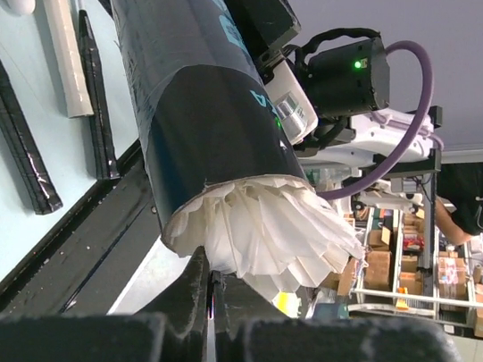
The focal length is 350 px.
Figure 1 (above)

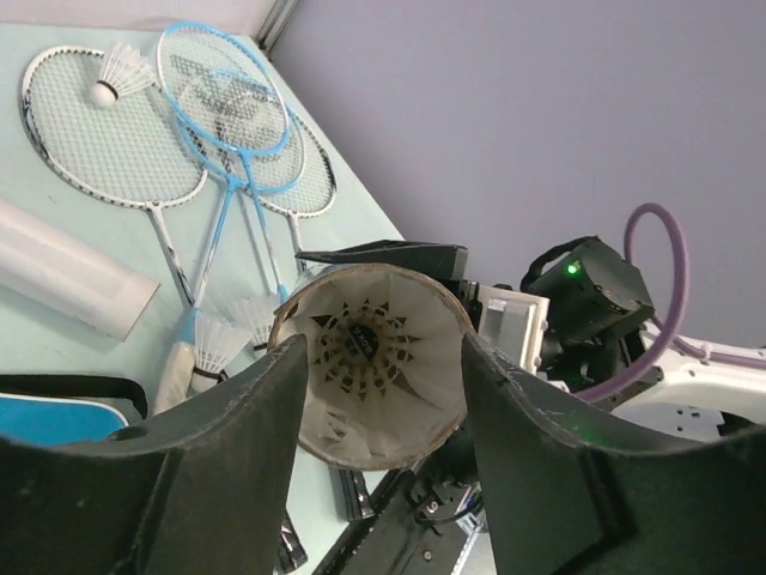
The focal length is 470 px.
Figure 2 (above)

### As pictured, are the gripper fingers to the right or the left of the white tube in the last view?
right

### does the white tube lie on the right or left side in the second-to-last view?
left

